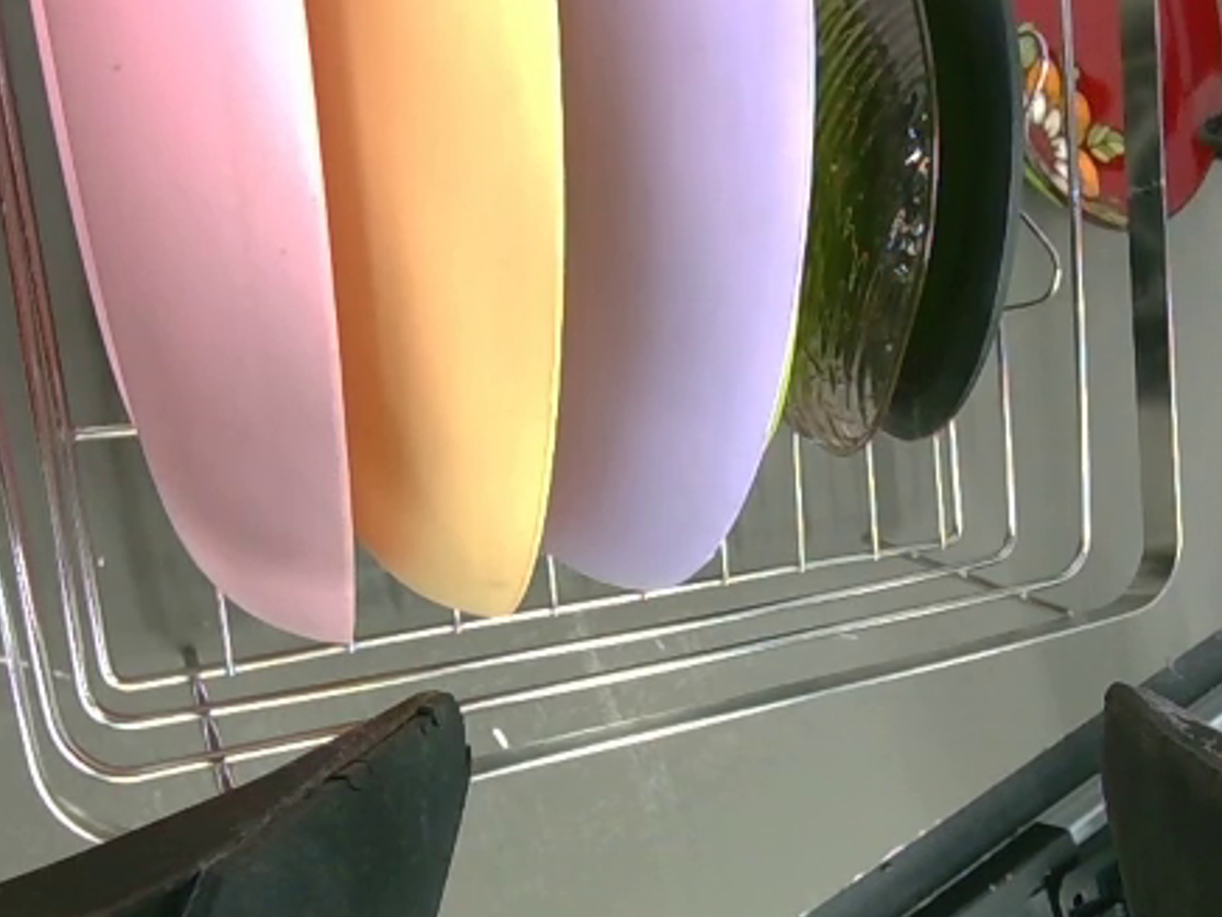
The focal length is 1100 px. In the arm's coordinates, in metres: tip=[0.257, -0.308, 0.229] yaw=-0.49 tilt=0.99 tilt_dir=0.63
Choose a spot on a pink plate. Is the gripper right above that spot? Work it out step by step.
Pink plate: pixel (169, 4)
Going straight down, the gripper lands at: (397, 629)
Offset right in the image ≈ -0.071 m
Offset up in the image ≈ 0.081 m
Image right, in the arm's axes = (cos(yaw), sin(yaw)) = (cos(-0.49), sin(-0.49)) = (0.882, -0.471)
Image up, in the arm's axes = (-sin(yaw), cos(yaw)) = (0.471, 0.882)
Move = offset right × image right + offset up × image up = -0.071 × (0.882, -0.471) + 0.081 × (0.471, 0.882) = (-0.024, 0.105) m
New position = tip + move = (0.257, -0.308) + (-0.024, 0.105) = (0.233, -0.203) m
Length of the move = √((-0.024)² + 0.105²) = 0.108 m
Lined up (within 0.02 m)? 0.108 ≥ 0.02, so no
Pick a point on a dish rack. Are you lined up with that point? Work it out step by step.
Dish rack: pixel (898, 559)
Going straight down, the gripper lands at: (397, 629)
Offset right in the image ≈ 0.191 m
Offset up in the image ≈ 0.019 m
Image right, in the arm's axes = (cos(yaw), sin(yaw)) = (cos(-0.49), sin(-0.49)) = (0.882, -0.471)
Image up, in the arm's axes = (-sin(yaw), cos(yaw)) = (0.471, 0.882)
Move = offset right × image right + offset up × image up = 0.191 × (0.882, -0.471) + 0.019 × (0.471, 0.882) = (0.177, -0.073) m
New position = tip + move = (0.257, -0.308) + (0.177, -0.073) = (0.434, -0.381) m
Length of the move = √(0.177² + (-0.073)²) = 0.191 m
Lined up (within 0.02 m)? 0.191 ≥ 0.02, so no
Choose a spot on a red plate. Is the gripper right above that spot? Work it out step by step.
Red plate: pixel (1195, 79)
Going straight down, the gripper lands at: (397, 629)
Offset right in the image ≈ 0.339 m
Offset up in the image ≈ 0.231 m
Image right, in the arm's axes = (cos(yaw), sin(yaw)) = (cos(-0.49), sin(-0.49)) = (0.882, -0.471)
Image up, in the arm's axes = (-sin(yaw), cos(yaw)) = (0.471, 0.882)
Move = offset right × image right + offset up × image up = 0.339 × (0.882, -0.471) + 0.231 × (0.471, 0.882) = (0.408, 0.044) m
New position = tip + move = (0.257, -0.308) + (0.408, 0.044) = (0.665, -0.264) m
Length of the move = √(0.408² + 0.044²) = 0.410 m
Lined up (within 0.02 m)? 0.410 ≥ 0.02, so no
